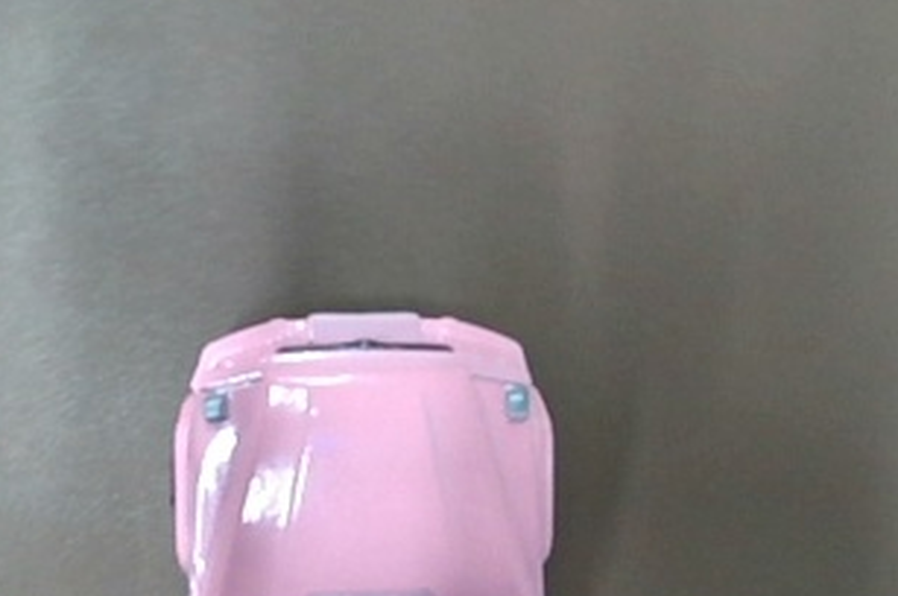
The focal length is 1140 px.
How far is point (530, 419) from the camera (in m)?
0.15
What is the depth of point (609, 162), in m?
0.18
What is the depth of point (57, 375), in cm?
16.9
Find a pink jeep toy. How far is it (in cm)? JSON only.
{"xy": [361, 454], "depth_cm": 14.5}
